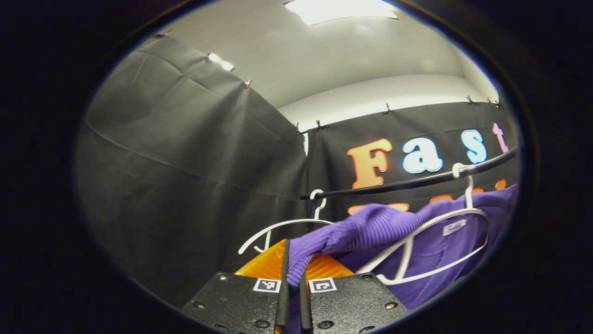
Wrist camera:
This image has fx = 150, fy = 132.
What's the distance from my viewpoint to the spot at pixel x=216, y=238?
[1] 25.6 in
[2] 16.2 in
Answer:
2
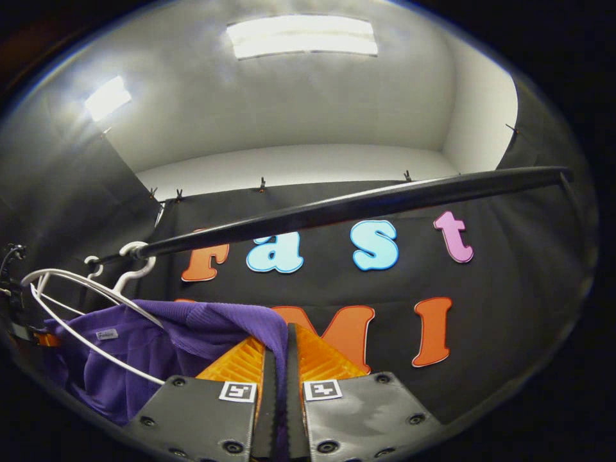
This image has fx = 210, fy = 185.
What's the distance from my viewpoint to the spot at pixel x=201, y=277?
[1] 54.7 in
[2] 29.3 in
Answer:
2
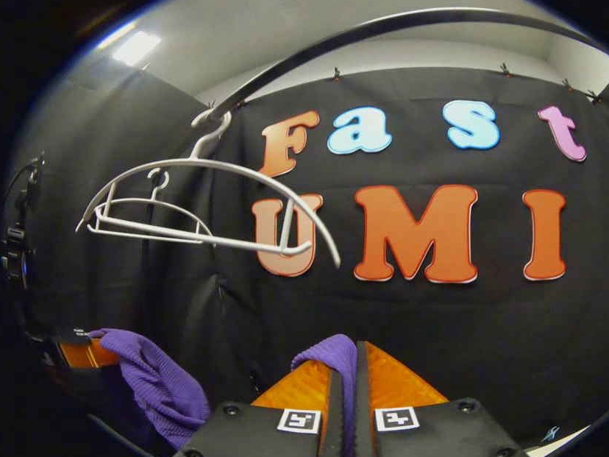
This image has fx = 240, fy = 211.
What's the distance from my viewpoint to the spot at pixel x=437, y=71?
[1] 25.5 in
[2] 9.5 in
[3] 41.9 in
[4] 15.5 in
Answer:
1
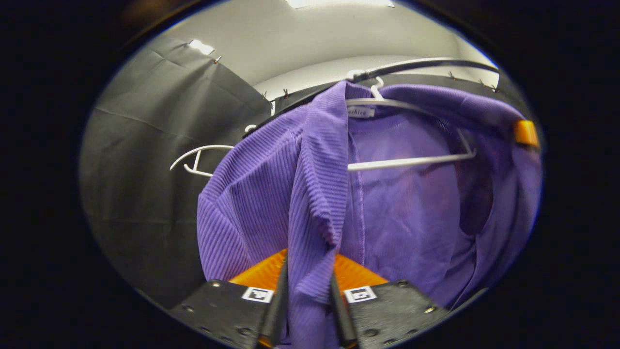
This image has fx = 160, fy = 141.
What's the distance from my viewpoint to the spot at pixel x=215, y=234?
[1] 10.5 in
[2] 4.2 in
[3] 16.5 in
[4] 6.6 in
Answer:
2
